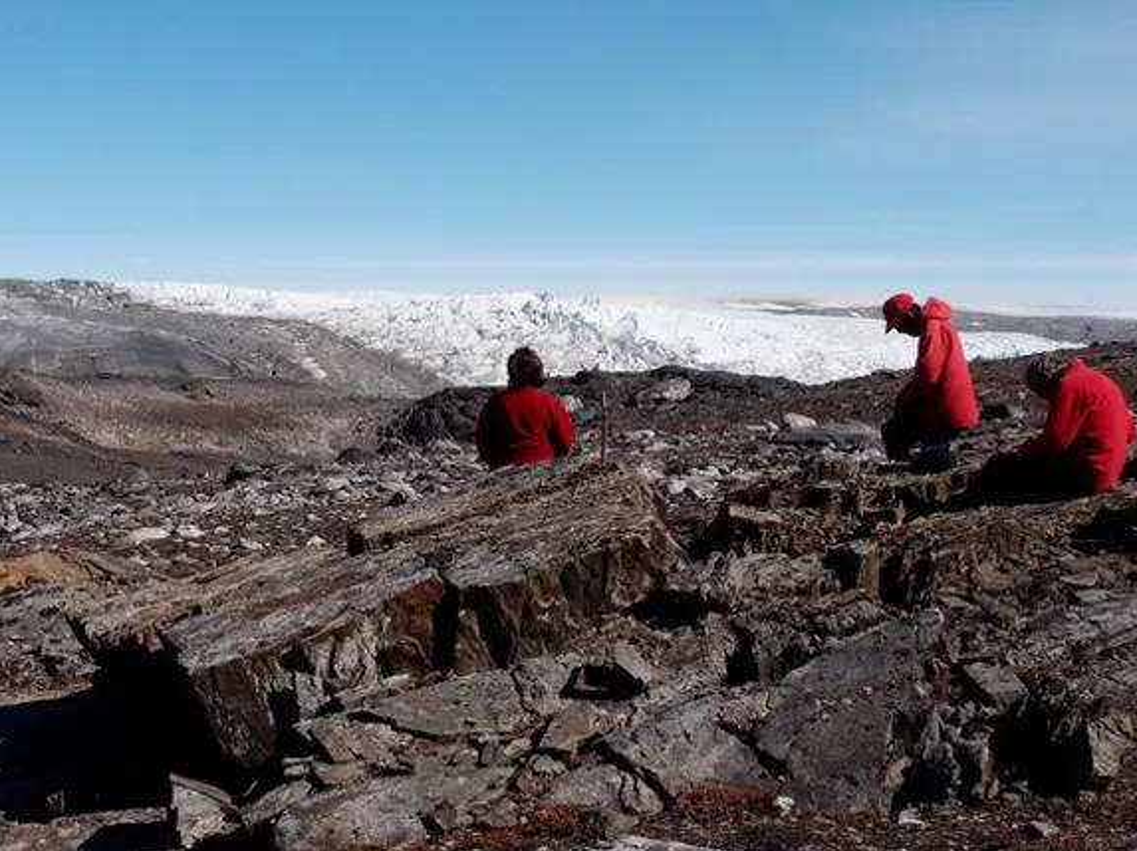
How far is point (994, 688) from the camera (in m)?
7.98
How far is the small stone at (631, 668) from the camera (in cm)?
837.5
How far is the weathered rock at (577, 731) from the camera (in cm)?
802.3
